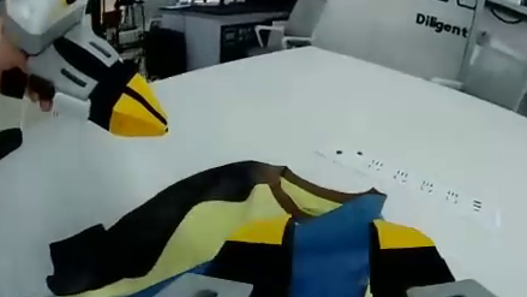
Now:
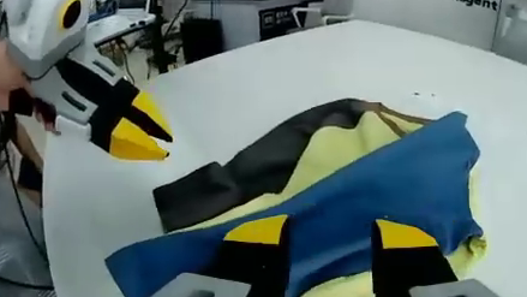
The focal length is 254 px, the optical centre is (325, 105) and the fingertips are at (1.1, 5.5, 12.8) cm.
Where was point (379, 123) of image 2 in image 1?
[270, 201]
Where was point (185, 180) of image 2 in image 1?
[75, 240]
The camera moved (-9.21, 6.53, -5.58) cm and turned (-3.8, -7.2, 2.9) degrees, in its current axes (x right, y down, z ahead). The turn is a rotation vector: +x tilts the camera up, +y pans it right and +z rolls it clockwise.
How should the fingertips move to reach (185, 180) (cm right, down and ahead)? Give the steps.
Same point in image 1: (75, 240)
Lens distortion: too large to triangulate
Depth by eye ≈ 23.2 cm
Right of the camera ≈ -14.9 cm
Down from the camera ≈ 8.0 cm
Offset = (right, down, depth) - fingertips = (-14.9, 8.0, 23.2) - (1.1, 5.5, 12.8) = (-16.0, 2.5, 10.4) cm
If I closed now, would that point be between the fingertips? no
